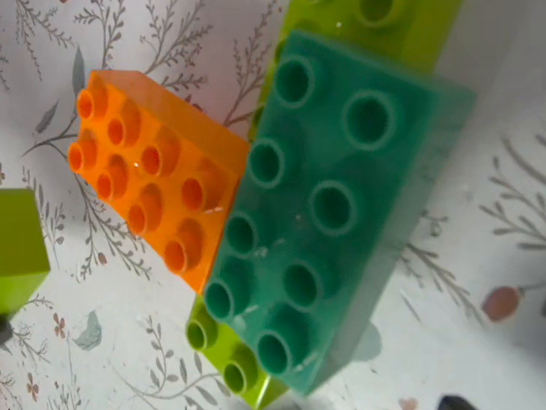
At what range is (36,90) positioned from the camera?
232 millimetres

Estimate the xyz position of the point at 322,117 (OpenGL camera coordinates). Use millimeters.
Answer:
(9, 16, -98)

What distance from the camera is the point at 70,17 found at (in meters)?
0.206

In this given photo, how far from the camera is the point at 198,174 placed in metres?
0.122

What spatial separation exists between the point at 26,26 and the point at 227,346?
0.632 feet

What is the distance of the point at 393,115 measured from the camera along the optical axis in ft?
0.288

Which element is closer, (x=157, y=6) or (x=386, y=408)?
(x=386, y=408)

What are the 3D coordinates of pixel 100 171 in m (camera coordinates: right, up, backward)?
(-0.052, 0.010, -0.142)

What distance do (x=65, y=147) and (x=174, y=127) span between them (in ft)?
0.390

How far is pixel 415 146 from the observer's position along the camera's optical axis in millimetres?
90

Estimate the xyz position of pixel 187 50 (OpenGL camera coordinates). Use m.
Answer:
(-0.031, 0.051, -0.166)

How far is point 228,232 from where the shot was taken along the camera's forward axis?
0.108 meters

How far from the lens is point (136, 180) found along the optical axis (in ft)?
0.445

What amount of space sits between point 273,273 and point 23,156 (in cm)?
19.9

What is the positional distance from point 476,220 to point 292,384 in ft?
0.176

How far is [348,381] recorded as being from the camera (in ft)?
0.488

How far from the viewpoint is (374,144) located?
0.297ft

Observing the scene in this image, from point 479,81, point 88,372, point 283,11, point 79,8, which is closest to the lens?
point 479,81

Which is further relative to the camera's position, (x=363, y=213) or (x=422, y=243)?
(x=422, y=243)

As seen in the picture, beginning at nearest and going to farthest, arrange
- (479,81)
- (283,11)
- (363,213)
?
(363,213) < (479,81) < (283,11)

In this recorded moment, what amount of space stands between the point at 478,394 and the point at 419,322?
0.018 metres

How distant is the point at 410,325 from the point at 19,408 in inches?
10.07

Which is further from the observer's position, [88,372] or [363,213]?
[88,372]
